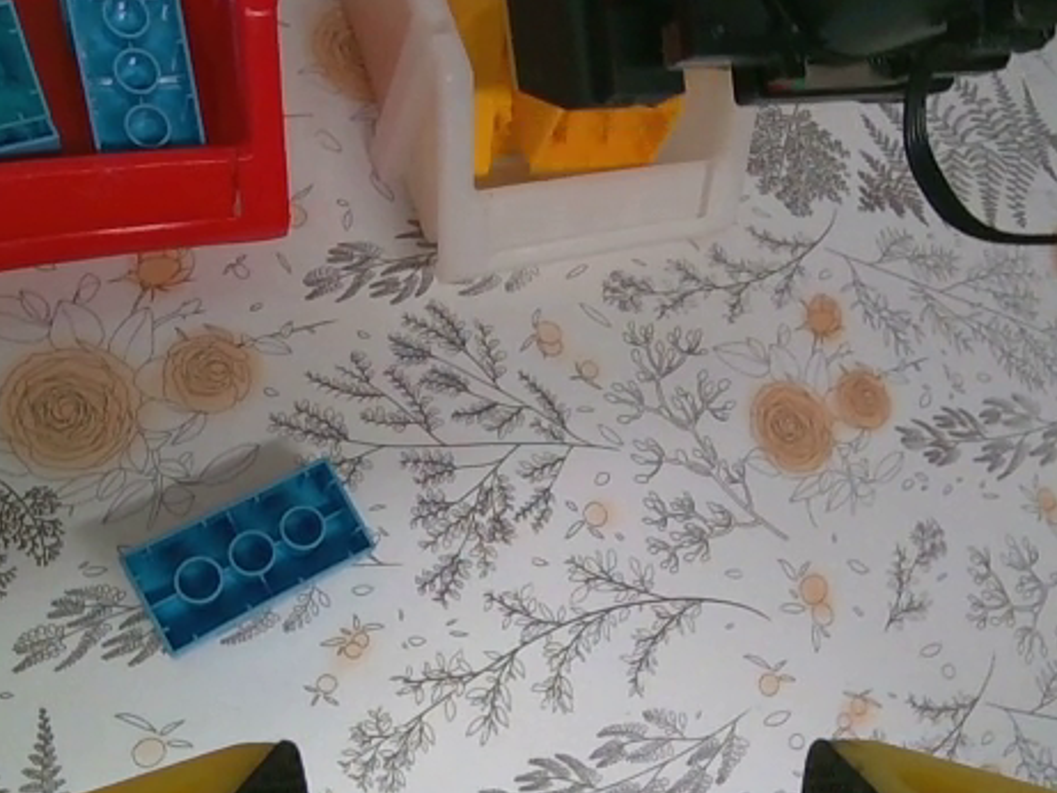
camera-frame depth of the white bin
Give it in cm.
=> 29.4
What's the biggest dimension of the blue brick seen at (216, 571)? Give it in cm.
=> 6.3
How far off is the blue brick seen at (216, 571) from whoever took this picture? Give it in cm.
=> 25.0
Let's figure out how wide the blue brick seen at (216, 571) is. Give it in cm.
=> 2.9
